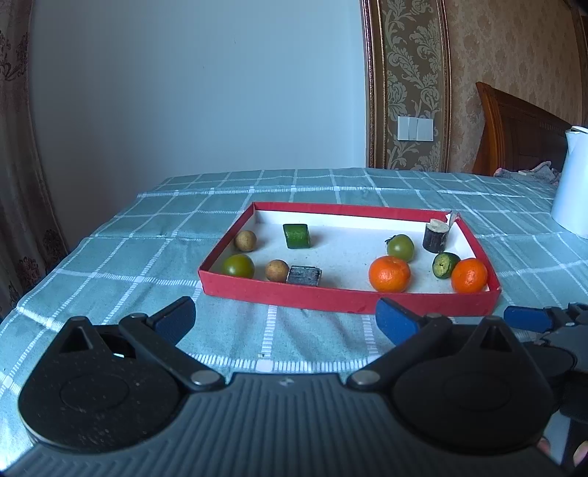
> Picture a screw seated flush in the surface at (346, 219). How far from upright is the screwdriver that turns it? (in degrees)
69 degrees
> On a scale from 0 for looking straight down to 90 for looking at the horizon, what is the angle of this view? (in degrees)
61 degrees
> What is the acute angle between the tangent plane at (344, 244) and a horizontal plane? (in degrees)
2 degrees
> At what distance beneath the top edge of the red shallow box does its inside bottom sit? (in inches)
1.2in
